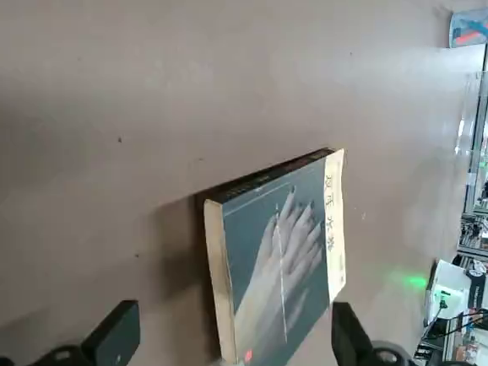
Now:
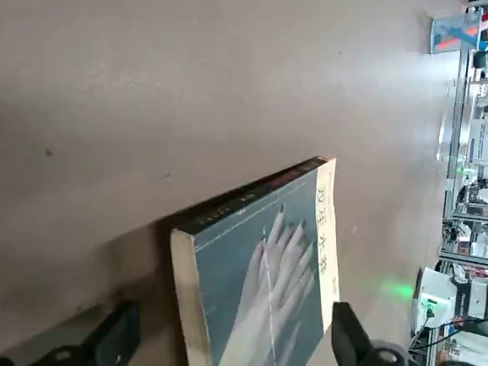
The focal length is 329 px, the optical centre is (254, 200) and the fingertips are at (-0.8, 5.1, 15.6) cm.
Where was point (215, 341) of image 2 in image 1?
[236, 287]
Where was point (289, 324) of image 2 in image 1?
[297, 289]
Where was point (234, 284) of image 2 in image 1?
[251, 247]
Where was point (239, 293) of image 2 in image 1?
[255, 254]
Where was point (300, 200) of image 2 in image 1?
[310, 184]
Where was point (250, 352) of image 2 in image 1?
[263, 305]
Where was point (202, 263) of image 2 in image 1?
[227, 226]
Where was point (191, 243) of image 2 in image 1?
[219, 210]
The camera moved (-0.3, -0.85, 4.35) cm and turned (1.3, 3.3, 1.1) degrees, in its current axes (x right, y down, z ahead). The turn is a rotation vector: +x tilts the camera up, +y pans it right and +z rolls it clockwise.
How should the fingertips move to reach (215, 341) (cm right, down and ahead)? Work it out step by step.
In image 1: (236, 287)
Lens distortion: small
With the camera's turn undone = (236, 287) rotated by (-1.3, -3.3, -1.1) degrees = (219, 296)
Disparity in y = 296 - 341 = -45 px
Pixels from centre = 296 - 200 = 96 px
Depth = (focal length · move down - pixels from centre · move ahead) / disparity = (329 · (-0.85) - 96 · 4.35) / (-45) = (-279.65 - 417.6) / (-45) = -697.25 / (-45) = 15.5 cm
Right of the camera = (x - centre x) · depth / focal length = (215 - 254) · 15.5 / 329 = -1.8 cm
Down from the camera = (y - centre y) · depth / focal length = (341 - 200) · 15.5 / 329 = 6.6 cm
Offset = (right, down, depth) - fingertips = (-1.8, 6.6, 15.5) - (-0.8, 5.1, 15.6) = (-1.0, 1.5, -0.1) cm
Is that point where the fingertips would close? maybe
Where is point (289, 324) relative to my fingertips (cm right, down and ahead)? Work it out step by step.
In image 1: (297, 289)
Lens distortion: small
With the camera's turn undone = (297, 289) rotated by (-1.3, -3.3, -1.1) degrees = (280, 296)
Disparity in y = 296 - 324 = -28 px
Pixels from centre = 296 - 200 = 96 px
Depth = (focal length · move down - pixels from centre · move ahead) / disparity = (329 · (-0.85) - 96 · 4.35) / (-28) = (-279.65 - 417.6) / (-28) = -697.25 / (-28) = 24.9 cm
Right of the camera = (x - centre x) · depth / focal length = (289 - 254) · 24.9 / 329 = 2.6 cm
Down from the camera = (y - centre y) · depth / focal length = (324 - 200) · 24.9 / 329 = 9.4 cm
Offset = (right, down, depth) - fingertips = (2.6, 9.4, 24.9) - (-0.8, 5.1, 15.6) = (3.4, 4.3, 9.3) cm
Is that point where the fingertips would close? no
